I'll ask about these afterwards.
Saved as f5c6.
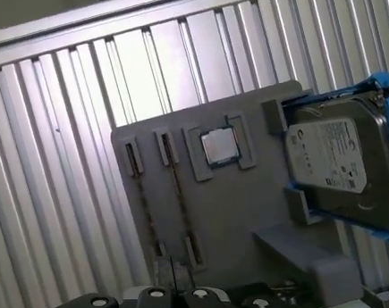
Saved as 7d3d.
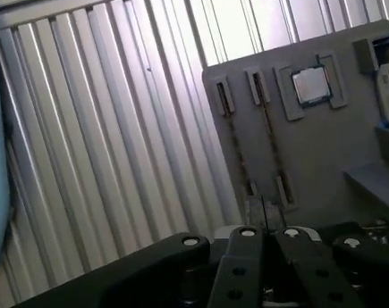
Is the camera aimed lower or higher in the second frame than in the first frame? lower
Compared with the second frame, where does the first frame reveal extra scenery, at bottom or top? top
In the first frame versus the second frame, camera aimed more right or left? right
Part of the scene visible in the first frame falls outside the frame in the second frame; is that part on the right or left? right
